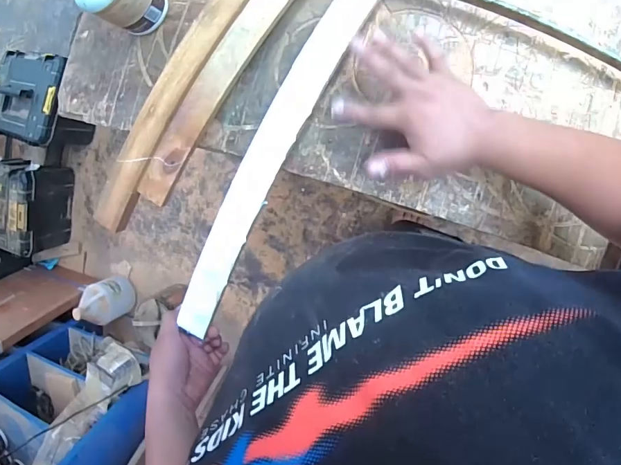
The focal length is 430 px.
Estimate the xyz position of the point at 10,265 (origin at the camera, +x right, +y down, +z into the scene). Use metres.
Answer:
(-1.264, 0.092, 1.453)

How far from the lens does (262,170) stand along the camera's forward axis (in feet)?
1.555

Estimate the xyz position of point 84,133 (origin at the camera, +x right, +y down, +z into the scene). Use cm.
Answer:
(-91.8, -41.0, 151.6)

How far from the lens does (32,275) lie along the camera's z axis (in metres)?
1.526

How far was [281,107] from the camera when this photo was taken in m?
0.462

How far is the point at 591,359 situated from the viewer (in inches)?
5.90

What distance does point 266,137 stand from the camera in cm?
46.8

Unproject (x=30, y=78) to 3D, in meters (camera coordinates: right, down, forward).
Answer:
(-1.038, -0.576, 1.239)

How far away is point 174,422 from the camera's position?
468 millimetres

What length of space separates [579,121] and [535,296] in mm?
399

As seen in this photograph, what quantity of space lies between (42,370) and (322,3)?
4.002 feet

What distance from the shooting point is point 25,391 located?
3.570ft

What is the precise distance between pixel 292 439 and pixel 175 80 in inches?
16.20

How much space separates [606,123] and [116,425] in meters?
1.286

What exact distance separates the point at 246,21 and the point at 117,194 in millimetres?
258

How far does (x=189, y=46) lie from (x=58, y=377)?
1076 mm

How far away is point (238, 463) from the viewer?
0.222 meters

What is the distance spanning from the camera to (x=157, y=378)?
0.478 metres
